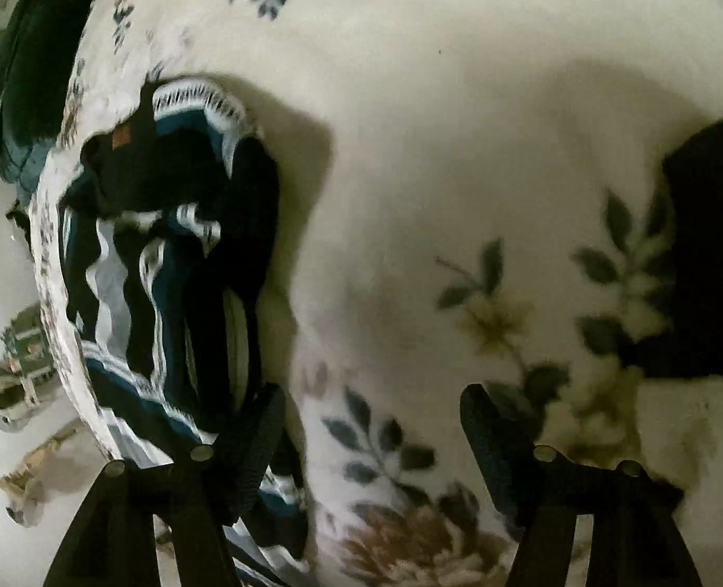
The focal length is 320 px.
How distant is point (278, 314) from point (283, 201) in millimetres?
57

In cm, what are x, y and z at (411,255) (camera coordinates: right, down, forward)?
(1.9, -1.5, 12.3)

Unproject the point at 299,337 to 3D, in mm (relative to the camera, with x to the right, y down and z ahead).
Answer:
(-32, 22, 160)

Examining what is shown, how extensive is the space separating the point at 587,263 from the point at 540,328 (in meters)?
0.03

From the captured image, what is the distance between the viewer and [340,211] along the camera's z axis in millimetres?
132

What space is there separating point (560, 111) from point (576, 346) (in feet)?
0.28

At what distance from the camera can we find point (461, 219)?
0.11 meters

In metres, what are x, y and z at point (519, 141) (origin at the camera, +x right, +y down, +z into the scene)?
(0.054, -0.054, 0.093)

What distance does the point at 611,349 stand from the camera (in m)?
0.09

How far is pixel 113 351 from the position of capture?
267mm

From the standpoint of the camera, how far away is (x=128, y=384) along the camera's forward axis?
0.939 feet

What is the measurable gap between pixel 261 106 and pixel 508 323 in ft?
0.50

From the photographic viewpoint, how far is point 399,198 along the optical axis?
0.392ft

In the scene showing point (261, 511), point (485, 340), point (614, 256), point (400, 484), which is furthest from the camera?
point (261, 511)

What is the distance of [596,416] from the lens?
0.10 metres

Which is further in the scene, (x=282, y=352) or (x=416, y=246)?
(x=282, y=352)

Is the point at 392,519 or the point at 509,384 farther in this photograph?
the point at 392,519

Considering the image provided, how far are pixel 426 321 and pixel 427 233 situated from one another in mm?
35

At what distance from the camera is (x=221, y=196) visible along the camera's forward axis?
148 mm

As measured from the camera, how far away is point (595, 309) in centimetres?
9.3

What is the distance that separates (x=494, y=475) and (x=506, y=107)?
0.395 feet

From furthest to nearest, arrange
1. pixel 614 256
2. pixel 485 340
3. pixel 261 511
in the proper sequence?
pixel 261 511
pixel 485 340
pixel 614 256

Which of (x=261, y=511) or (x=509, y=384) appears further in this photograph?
(x=261, y=511)
